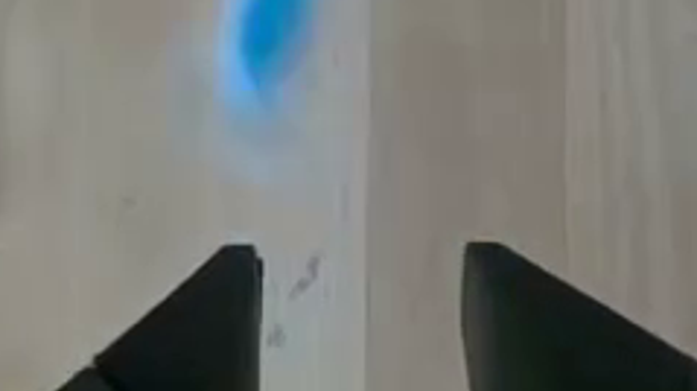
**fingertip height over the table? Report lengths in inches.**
5 inches.

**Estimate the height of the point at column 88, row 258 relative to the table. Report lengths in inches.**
0 inches.

